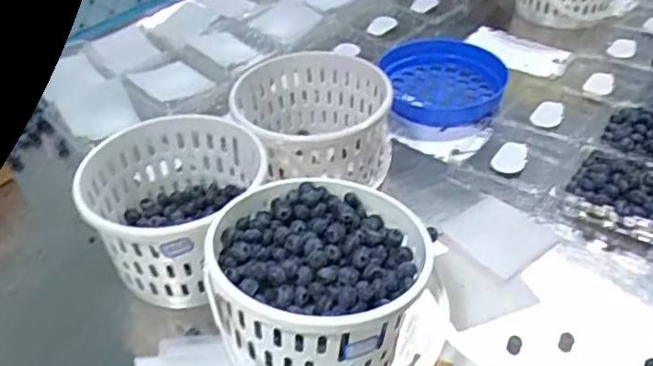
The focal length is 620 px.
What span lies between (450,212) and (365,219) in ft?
0.611

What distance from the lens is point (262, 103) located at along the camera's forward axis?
0.766 metres

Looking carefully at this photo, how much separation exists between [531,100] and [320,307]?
578 millimetres

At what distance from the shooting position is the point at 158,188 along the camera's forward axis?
70.1cm

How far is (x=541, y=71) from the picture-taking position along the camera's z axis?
0.973 meters

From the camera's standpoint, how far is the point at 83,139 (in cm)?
80.5

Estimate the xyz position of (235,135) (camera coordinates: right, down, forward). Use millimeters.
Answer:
(-95, -50, 650)

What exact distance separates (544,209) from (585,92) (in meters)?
0.257

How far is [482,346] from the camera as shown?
564 millimetres

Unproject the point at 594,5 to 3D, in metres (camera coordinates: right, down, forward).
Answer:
(0.436, -0.288, 1.004)

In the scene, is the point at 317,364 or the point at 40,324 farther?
the point at 40,324

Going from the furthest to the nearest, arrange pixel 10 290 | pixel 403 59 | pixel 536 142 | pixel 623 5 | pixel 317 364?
pixel 623 5, pixel 403 59, pixel 536 142, pixel 10 290, pixel 317 364

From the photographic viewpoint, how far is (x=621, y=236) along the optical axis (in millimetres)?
659

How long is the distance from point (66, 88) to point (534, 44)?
72.0 cm

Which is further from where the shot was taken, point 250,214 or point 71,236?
point 71,236

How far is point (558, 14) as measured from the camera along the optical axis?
1.033 metres

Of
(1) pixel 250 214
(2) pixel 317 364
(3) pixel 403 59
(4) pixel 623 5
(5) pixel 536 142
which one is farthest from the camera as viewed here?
(4) pixel 623 5

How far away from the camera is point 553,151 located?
782 millimetres

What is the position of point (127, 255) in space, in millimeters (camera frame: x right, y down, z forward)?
(-182, 66, 564)

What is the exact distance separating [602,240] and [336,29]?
580mm

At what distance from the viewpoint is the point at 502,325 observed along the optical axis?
0.578 meters

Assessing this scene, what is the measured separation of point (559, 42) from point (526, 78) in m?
0.194

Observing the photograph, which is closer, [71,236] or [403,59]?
[71,236]
